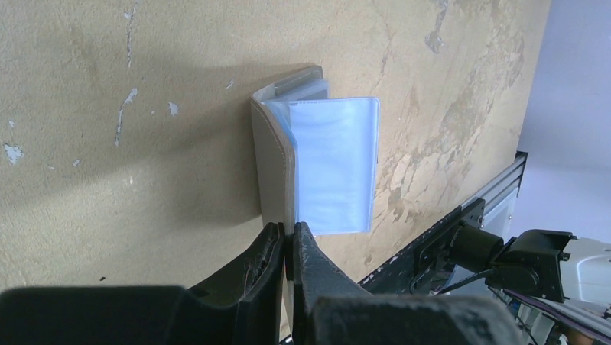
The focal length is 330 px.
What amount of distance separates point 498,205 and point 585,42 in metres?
0.31

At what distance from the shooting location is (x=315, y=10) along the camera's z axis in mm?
222

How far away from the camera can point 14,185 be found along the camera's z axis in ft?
0.47

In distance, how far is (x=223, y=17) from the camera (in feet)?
0.60

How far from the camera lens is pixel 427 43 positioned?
32.2 cm

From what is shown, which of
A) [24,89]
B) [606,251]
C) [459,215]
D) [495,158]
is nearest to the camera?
[24,89]

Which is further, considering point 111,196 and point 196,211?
point 196,211

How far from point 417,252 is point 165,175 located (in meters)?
0.35

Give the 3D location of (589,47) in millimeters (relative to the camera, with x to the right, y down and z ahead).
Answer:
(464, -204, 532)

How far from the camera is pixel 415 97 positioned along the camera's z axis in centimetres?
33.6

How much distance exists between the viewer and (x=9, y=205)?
0.469ft

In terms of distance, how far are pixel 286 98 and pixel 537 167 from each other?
2.104 ft

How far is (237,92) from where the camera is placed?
7.92 inches

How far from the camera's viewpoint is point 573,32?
0.54 meters

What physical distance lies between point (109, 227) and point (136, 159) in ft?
0.13

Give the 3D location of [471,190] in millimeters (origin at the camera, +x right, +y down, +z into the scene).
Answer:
(266, 29, 524)

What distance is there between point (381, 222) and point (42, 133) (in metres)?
0.31

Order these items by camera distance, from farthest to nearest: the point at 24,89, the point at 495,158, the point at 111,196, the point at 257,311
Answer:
the point at 495,158 > the point at 111,196 > the point at 24,89 > the point at 257,311

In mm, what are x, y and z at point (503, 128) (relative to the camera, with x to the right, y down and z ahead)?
(330, -73, 542)

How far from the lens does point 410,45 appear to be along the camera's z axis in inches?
12.00

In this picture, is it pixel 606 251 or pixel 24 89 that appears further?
pixel 606 251

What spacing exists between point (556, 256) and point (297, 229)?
15.01 inches

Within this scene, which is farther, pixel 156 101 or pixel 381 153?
pixel 381 153
